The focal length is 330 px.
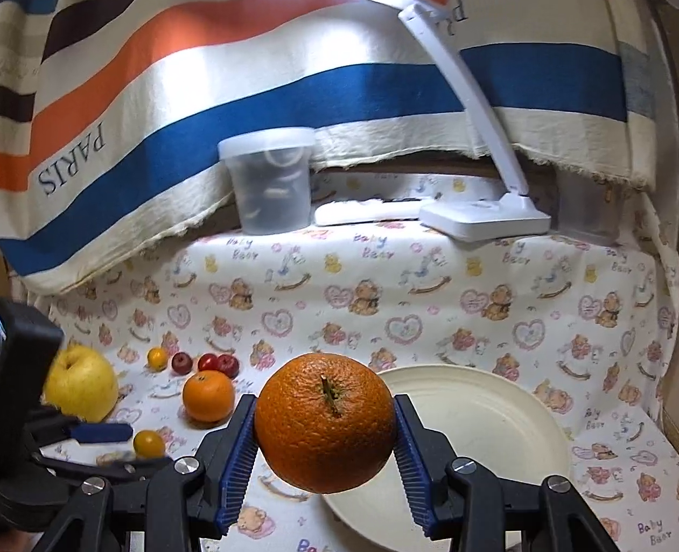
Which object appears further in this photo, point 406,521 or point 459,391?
point 459,391

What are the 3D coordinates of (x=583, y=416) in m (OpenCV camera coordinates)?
(0.258, 0.135, 0.251)

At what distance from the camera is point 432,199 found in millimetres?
365

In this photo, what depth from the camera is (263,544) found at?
6.03 inches

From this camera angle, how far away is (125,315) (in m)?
0.39

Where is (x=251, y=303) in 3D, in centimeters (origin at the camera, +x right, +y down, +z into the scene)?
(-9.4, 2.9, 34.7)

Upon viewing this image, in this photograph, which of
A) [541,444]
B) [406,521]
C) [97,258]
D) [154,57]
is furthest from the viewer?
[97,258]

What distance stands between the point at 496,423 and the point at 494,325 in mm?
100

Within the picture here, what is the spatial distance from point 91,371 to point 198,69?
0.33 m

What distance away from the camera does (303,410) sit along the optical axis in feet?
0.29

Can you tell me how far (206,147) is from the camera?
0.32m

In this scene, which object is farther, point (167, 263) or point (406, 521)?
point (167, 263)

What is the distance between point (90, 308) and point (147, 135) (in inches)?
11.30

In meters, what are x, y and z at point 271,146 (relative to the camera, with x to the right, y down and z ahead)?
(-0.064, -0.126, 0.297)

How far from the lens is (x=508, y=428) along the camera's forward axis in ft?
0.76

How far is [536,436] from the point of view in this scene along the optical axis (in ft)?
0.69

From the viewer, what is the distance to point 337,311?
1.084 ft

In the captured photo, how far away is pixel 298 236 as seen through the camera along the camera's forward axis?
0.32m

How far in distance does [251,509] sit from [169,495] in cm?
16.9

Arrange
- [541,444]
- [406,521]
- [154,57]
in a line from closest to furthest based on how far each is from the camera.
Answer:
1. [406,521]
2. [541,444]
3. [154,57]

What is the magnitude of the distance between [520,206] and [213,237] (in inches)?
13.27

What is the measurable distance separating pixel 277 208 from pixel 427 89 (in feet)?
0.76

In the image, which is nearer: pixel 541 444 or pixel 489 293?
pixel 541 444
